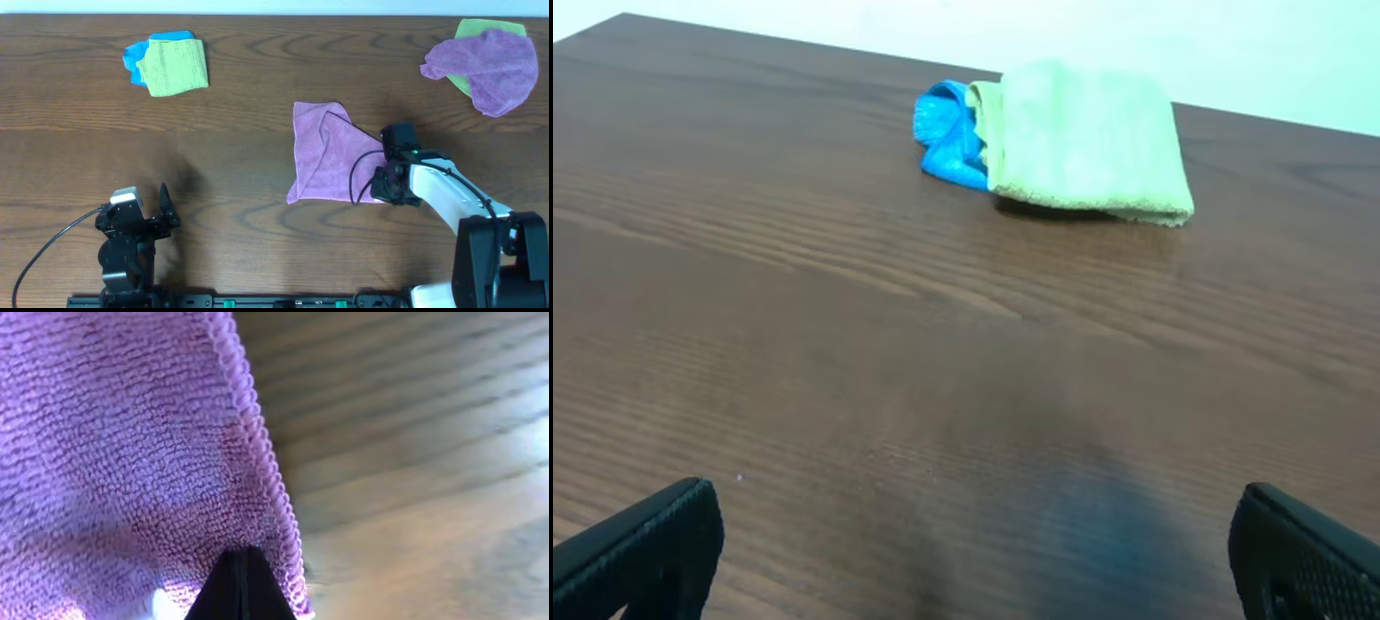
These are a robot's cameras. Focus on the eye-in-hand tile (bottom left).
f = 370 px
What's the z-distance of the small white scrap @ 150,607 from the camera?
about 9.7 cm
Looking at this photo, is the spot at pixel 546,522 farther from the camera than the spot at pixel 149,350? Answer yes or no.
yes
The spot at pixel 372,446 is less than 20 cm from camera, true? Answer yes or no.
yes
Using depth, how far is the spot at pixel 372,446 from the small white scrap @ 150,607?
about 7.1 cm
